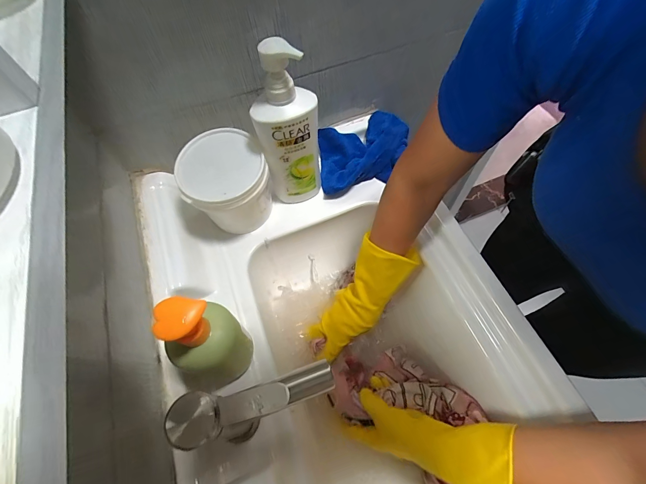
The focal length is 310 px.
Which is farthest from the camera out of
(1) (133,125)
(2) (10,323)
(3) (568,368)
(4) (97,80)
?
(3) (568,368)

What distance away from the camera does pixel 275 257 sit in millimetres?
538

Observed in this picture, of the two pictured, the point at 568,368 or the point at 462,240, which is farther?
the point at 568,368

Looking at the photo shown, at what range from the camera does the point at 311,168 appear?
482 millimetres

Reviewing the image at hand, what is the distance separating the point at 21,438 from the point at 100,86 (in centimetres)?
44.4

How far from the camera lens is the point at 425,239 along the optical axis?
489 mm

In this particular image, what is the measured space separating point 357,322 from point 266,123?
1.060 feet

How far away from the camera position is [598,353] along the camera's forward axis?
57.5cm

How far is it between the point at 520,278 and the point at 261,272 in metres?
0.514

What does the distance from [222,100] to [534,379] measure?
58.6cm

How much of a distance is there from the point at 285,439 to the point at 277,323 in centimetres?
20.5

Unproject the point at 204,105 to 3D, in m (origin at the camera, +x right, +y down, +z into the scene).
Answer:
(-0.180, -0.208, 0.469)

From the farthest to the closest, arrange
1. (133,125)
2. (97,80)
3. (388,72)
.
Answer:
1. (388,72)
2. (133,125)
3. (97,80)

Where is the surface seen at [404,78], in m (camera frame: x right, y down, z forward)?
(0.147, -0.294, 0.552)

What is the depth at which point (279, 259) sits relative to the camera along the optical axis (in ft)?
1.782

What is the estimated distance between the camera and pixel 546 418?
371 mm

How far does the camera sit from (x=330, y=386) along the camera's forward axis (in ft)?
1.012

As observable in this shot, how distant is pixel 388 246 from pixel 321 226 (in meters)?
0.143

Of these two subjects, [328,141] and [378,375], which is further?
[328,141]

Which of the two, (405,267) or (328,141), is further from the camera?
(328,141)

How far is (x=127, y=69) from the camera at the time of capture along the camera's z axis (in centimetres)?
39.6

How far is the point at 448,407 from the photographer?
43.1cm

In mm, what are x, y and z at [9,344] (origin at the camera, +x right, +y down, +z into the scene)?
(-98, 32, 96)
